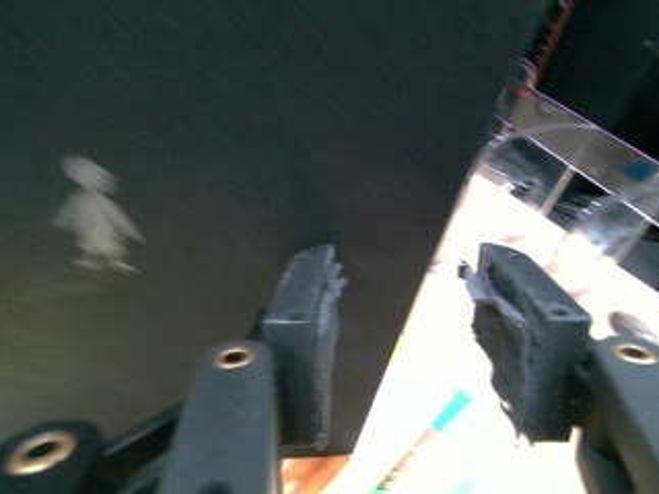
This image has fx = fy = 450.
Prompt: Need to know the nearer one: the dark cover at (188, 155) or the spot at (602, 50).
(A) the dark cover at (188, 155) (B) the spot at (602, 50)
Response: (A)

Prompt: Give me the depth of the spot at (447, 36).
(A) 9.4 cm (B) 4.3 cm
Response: (A)

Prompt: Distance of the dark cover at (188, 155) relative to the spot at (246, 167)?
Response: 1.3 cm

